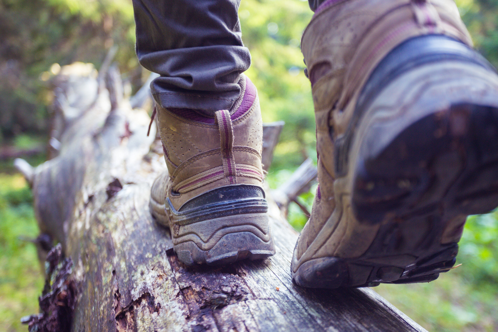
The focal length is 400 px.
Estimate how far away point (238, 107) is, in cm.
35.2
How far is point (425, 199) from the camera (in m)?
0.21
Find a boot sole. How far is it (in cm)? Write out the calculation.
Position in the image: (219, 226)
Opposite edges: (158, 221), (269, 226)
Apparent span = sqrt((269 - 158)^2 + (226 - 221)^2) = 111 px
True span: about 9.0 cm
Distance = focal length * true span / apparent span = 400 * 9.0 / 111 = 32.4 cm
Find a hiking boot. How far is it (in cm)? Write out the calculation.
Position in the image: (214, 182)
Opposite edges: (215, 263), (241, 76)
Apparent span = sqrt((241 - 215)^2 + (263 - 76)^2) = 189 px
True span: about 15.8 cm
Distance = focal length * true span / apparent span = 400 * 15.8 / 189 = 33.4 cm
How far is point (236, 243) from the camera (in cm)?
31.6
